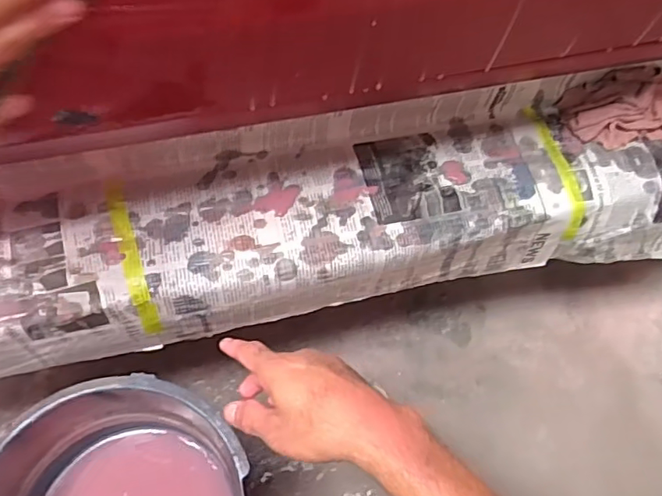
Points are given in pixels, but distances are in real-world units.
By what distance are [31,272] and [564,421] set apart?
2.263 feet

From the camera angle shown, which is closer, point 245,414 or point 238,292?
point 245,414

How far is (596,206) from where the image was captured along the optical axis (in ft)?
2.080

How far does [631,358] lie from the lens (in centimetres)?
82.3

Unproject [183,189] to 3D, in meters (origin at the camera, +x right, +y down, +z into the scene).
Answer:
(-0.159, -0.064, 0.599)

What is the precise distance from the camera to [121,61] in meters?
0.376

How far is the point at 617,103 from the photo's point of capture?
63.8 centimetres

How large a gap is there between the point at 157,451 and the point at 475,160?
501 mm

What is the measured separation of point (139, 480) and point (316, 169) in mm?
408

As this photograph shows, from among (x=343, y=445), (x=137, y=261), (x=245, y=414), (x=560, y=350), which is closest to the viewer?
(x=343, y=445)

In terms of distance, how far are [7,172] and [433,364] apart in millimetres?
620

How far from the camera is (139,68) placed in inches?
15.20

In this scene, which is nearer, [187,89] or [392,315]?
[187,89]

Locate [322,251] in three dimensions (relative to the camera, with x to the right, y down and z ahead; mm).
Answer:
(-9, 4, 585)

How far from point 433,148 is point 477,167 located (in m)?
0.056

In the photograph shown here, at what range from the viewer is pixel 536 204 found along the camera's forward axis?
62.2 cm

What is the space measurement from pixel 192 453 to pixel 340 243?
1.001ft

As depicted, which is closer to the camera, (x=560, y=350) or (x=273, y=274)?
(x=273, y=274)

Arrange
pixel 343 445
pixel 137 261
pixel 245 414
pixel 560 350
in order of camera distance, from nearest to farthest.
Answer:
1. pixel 343 445
2. pixel 245 414
3. pixel 137 261
4. pixel 560 350

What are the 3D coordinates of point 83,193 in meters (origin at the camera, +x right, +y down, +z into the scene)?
(-0.278, -0.062, 0.624)

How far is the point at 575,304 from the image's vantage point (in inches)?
34.98

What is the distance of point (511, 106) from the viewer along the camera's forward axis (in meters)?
0.666

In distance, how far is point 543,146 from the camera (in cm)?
65.2
